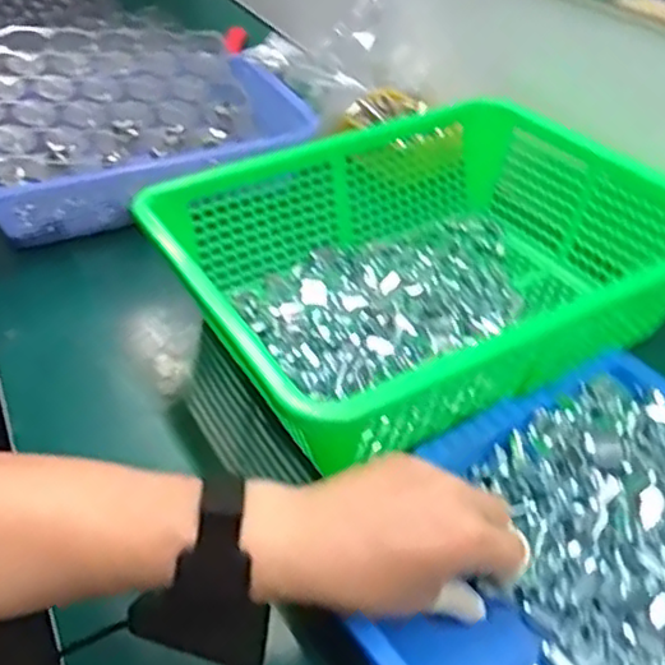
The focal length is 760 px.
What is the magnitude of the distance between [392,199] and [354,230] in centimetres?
5.1

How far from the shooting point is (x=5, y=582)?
33.6cm

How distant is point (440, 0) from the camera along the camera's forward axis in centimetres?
99.9

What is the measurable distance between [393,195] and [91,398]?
0.339 m

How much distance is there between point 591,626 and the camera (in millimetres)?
444

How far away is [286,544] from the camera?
37.2 cm

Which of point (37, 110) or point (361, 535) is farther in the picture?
point (37, 110)

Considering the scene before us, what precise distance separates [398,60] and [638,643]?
0.667m

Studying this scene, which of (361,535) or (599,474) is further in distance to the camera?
(599,474)

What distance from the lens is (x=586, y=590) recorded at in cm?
45.5

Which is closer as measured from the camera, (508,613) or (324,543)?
(324,543)

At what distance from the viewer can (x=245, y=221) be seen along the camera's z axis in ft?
2.189

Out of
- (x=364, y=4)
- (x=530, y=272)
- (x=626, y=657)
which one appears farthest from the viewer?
(x=364, y=4)

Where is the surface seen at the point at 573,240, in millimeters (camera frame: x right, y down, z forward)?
(220, -85, 703)

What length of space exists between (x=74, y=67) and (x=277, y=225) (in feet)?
1.190

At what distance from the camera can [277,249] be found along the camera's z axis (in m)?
0.696

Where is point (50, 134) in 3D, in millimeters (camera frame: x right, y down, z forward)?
(-287, -201, 748)

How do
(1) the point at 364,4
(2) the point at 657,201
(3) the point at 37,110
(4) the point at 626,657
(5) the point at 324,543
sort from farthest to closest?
(1) the point at 364,4, (3) the point at 37,110, (2) the point at 657,201, (4) the point at 626,657, (5) the point at 324,543

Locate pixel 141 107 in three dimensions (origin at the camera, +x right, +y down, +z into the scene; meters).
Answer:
(-0.217, -0.255, 0.836)

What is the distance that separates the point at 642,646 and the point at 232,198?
17.31 inches

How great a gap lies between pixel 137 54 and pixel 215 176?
0.351m

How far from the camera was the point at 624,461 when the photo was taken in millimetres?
491

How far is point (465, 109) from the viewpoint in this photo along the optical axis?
75.0 cm
